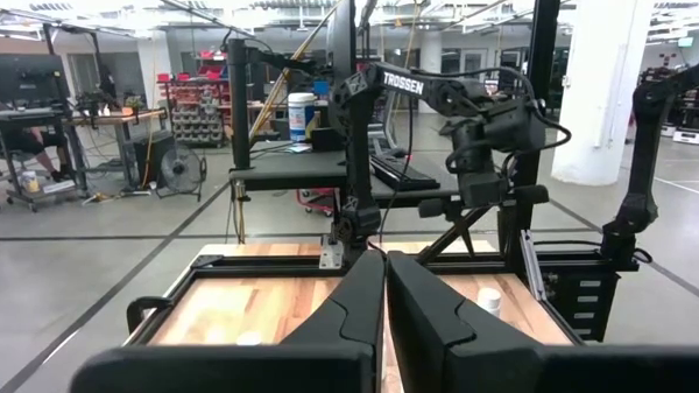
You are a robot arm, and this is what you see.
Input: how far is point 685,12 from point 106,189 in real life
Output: Roughly 21.4 ft
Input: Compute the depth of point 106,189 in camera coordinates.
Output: Roughly 12.1 ft
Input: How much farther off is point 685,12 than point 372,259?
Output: Roughly 13.6 ft
